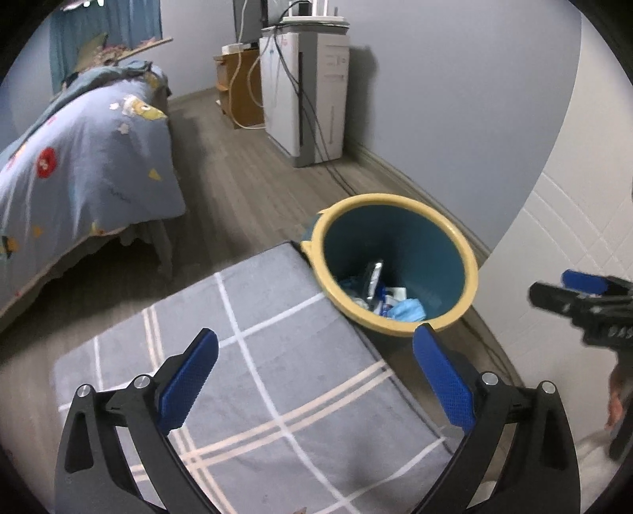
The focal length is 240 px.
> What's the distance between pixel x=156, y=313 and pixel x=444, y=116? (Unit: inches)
~32.8 inches
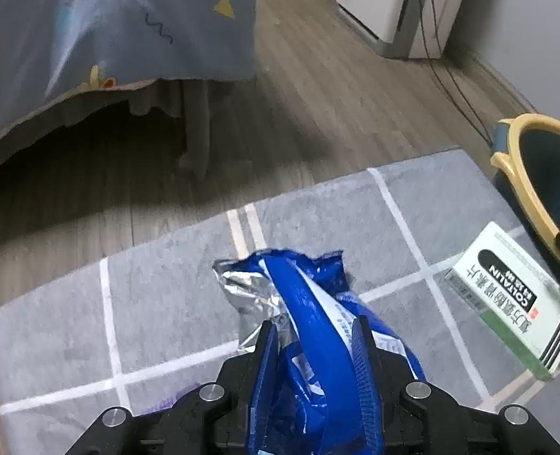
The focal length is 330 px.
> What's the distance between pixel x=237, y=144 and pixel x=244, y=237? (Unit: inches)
~16.5 inches
